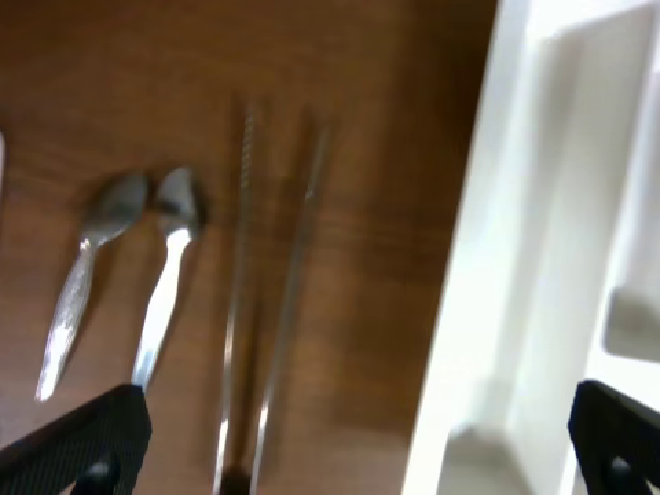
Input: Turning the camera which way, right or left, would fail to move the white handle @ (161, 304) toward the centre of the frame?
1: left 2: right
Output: 2
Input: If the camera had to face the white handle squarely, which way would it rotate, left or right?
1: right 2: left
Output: 2
